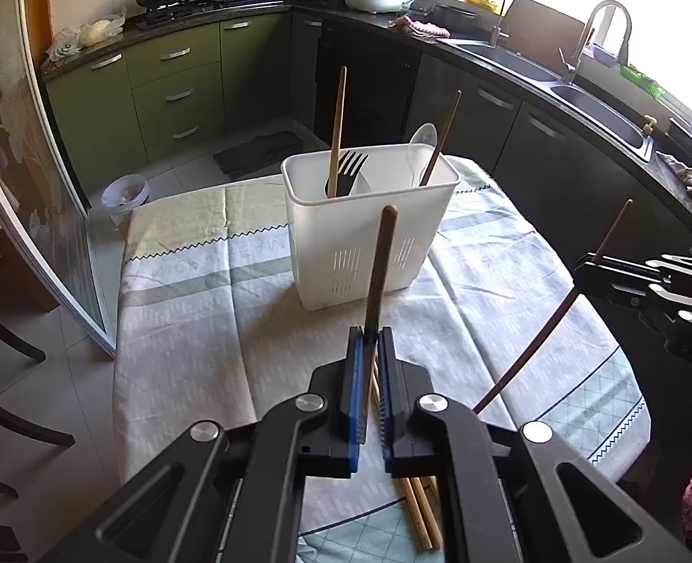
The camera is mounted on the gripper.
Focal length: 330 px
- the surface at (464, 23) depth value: 107.3 centimeters
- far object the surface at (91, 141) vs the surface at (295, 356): the surface at (91, 141)
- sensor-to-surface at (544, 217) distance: 88.1 centimeters
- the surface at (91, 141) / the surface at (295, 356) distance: 159.8 centimeters
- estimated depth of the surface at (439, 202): 27.1 centimeters
